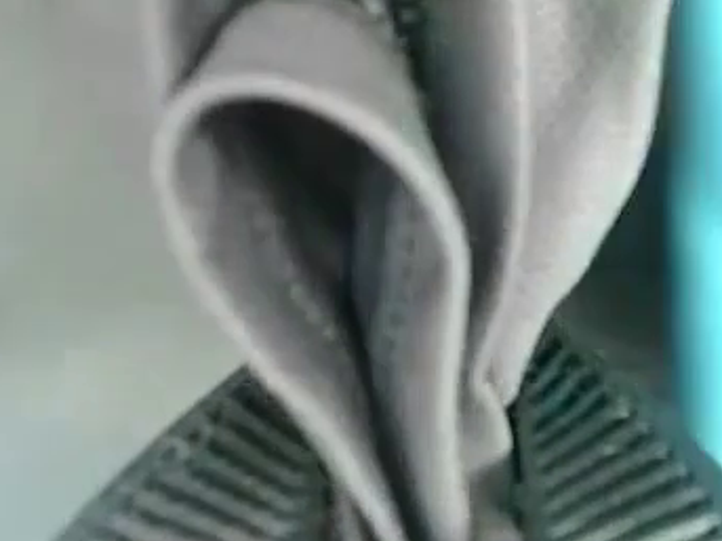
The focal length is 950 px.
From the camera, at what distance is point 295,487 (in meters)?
0.086

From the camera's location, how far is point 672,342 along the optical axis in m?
0.180

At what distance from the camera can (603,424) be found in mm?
88

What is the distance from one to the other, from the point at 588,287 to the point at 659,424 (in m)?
0.096

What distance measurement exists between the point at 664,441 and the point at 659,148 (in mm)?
93

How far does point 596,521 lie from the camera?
0.256ft

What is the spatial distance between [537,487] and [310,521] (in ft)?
0.063

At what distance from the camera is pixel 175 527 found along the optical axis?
81mm

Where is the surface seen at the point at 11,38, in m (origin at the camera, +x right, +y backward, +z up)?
(-0.052, -0.147, 0.035)

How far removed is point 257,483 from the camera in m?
0.085

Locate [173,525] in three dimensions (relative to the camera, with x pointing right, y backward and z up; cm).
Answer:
(-1.5, -8.1, -2.0)

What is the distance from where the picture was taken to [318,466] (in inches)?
3.48

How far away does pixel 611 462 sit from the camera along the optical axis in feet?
0.276

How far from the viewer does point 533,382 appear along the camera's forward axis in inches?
3.75

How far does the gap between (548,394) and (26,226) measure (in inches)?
3.92

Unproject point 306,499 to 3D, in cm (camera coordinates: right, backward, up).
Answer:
(-0.4, -8.5, -1.9)

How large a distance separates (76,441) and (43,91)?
2.40 inches
